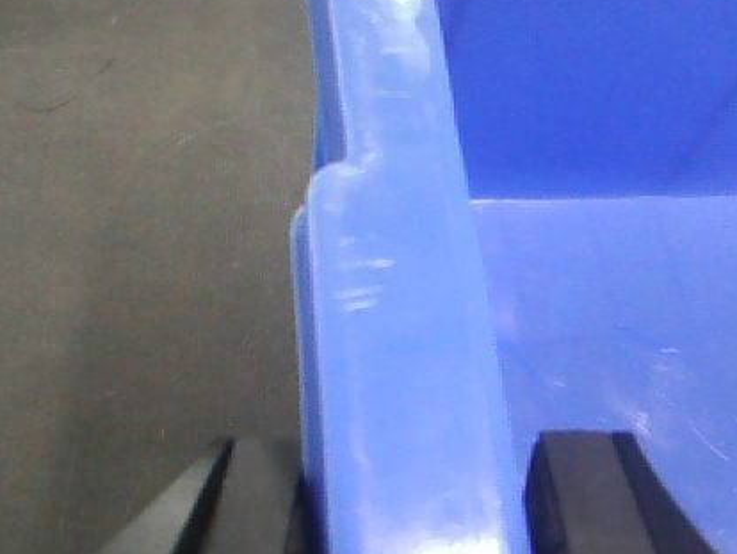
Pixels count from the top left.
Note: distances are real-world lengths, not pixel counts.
Q: How far from point (x=563, y=148) is point (x=225, y=391)? Round it. Tell me briefly.
A: About 32 centimetres, straight-line.
Q: Which would the camera see as farther away: point (x=15, y=173) or point (x=554, y=134)? Tell me briefly.
A: It would be point (x=15, y=173).
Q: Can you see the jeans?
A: no
Q: Depth reading at the blue bin seen at (x=711, y=382)? Round it. Tell me briefly. Not visible? Then just say "not visible".
A: Maybe 30 centimetres.
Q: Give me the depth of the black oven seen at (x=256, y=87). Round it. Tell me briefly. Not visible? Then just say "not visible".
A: not visible
